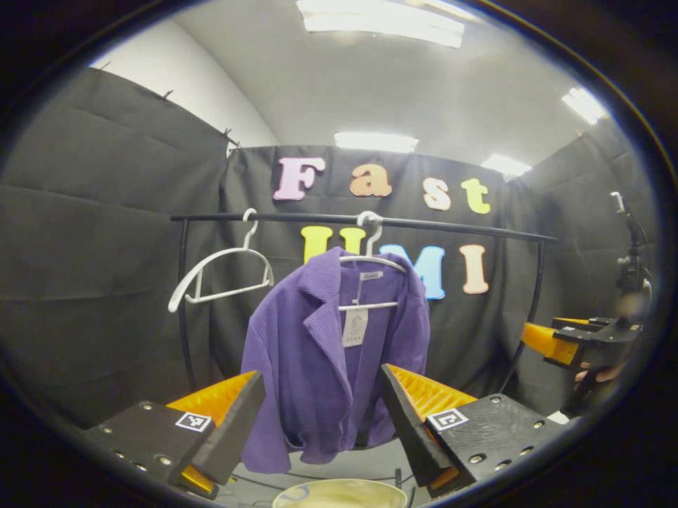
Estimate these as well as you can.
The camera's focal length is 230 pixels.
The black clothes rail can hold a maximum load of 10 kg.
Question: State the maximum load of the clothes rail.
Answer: The clothes rail can hold a maximum of 10 kg.

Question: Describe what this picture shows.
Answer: A fisheye view shows a purple jacket on a white hanger hung from a black rail beside an empty white hanger, with black and orange gripper jaws in the foreground and colourful letters on a dark curtain behind.

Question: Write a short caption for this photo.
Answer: Gripper facing a purple jacket on a rack

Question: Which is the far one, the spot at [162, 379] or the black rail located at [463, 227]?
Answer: spot at [162, 379]

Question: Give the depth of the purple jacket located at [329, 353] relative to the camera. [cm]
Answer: 26.7

